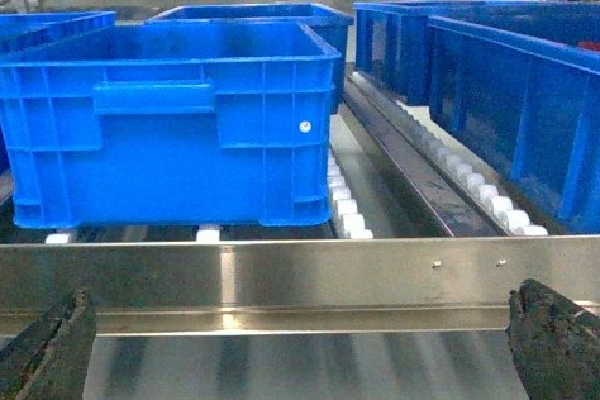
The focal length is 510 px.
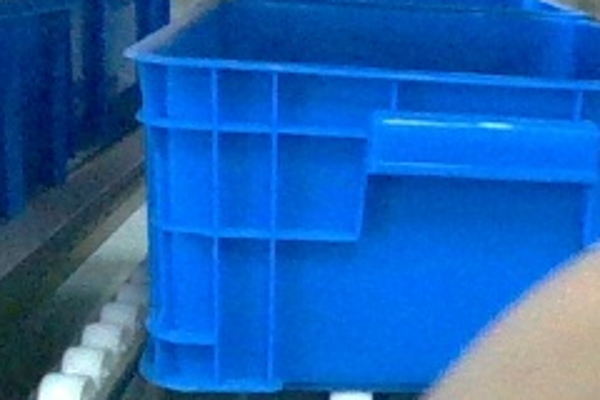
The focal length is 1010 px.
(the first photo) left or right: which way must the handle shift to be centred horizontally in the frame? Right
